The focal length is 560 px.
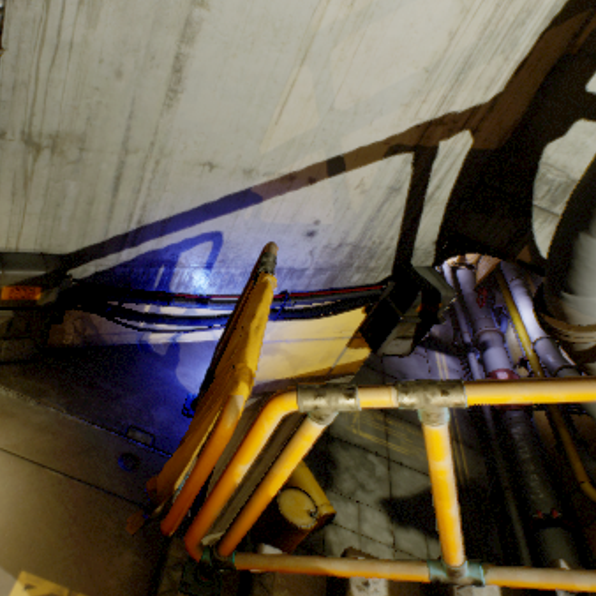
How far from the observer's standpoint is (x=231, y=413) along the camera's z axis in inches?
92.0

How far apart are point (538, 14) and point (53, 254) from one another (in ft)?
11.3

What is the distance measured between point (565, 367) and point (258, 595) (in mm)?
13733

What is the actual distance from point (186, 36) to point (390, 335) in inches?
129

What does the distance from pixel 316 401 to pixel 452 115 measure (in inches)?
114

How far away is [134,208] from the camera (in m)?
3.39

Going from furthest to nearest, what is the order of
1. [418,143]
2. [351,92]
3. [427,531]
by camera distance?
[427,531] → [418,143] → [351,92]

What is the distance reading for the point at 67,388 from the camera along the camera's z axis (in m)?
3.61

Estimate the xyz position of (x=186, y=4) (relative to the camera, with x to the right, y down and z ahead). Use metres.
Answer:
(-0.57, -1.45, 2.72)

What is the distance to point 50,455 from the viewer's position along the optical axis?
10.5ft

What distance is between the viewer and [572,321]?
4.62 metres

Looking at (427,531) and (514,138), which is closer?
(514,138)

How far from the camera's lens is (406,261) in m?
5.21

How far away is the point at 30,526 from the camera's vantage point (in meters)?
2.84

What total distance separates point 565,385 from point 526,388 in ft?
0.36

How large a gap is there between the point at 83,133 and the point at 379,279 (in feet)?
10.0

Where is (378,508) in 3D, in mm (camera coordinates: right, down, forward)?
(1549, 4379, 12170)

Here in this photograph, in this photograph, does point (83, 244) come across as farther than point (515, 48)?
No

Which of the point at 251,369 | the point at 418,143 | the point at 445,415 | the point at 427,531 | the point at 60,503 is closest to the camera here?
the point at 445,415

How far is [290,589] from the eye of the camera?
109 inches

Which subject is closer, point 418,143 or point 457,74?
point 457,74

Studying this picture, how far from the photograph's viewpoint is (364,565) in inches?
102

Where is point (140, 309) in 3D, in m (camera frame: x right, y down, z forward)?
(-1.18, 0.08, 4.01)
